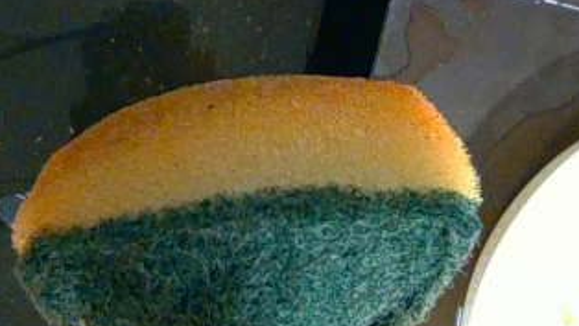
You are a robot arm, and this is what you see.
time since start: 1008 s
Q: Which one is closer to the lens, the point at [530, 245] or the point at [76, 72], in this image?
A: the point at [76, 72]
Q: Is the point at [576, 148] more distant from the camera than 20 centimetres?
A: yes
Q: Hey, which is nearer the camera, the point at [557, 232] or the sponge at [253, 245]?
A: the sponge at [253, 245]
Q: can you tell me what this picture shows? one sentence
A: a close-up of a worn sponge with a yellow-orange soft part and a green scrubby part, on a dark surface with a white round-edged object to the right.
Q: How far does the camera sit from the point at [170, 188], in centimetres? A rough figure will do. Don't use digits.
A: seven centimetres
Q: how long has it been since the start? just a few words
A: 1008 seconds
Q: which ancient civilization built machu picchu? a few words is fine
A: the inca
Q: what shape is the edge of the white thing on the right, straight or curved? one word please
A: curved
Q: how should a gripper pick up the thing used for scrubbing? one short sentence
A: squeeze it gently across its sides, since it's soft and will compress.
